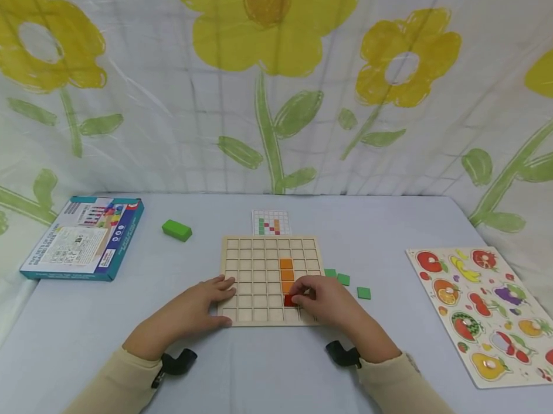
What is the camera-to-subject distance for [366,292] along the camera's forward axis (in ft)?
1.897

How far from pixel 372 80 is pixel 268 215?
39.1cm

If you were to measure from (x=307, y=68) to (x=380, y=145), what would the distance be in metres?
0.276

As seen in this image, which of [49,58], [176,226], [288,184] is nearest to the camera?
[49,58]

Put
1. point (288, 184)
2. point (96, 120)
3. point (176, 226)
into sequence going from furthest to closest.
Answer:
point (288, 184), point (176, 226), point (96, 120)

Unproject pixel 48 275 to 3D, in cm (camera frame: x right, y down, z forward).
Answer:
(-44.5, 15.0, 51.8)

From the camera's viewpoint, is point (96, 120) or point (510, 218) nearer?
point (96, 120)

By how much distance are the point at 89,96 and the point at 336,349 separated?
2.184ft

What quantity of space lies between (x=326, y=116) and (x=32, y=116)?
0.536 metres

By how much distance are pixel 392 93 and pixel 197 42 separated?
0.373m

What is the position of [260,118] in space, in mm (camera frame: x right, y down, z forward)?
(-33, -203, 569)

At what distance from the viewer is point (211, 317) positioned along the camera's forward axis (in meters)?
0.463

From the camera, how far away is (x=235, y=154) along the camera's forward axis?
2.088 ft

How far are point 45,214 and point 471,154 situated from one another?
97.7 centimetres

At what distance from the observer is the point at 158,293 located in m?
0.506

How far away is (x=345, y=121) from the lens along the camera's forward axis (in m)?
0.597

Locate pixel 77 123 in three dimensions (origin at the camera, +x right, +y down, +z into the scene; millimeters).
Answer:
(-389, -182, 520)

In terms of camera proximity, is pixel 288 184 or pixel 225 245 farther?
pixel 288 184

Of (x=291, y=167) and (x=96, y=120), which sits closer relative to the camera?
(x=96, y=120)

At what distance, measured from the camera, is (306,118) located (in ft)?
1.846

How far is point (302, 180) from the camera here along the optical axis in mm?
707

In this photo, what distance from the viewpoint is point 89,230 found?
58.1 centimetres

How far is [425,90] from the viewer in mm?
554
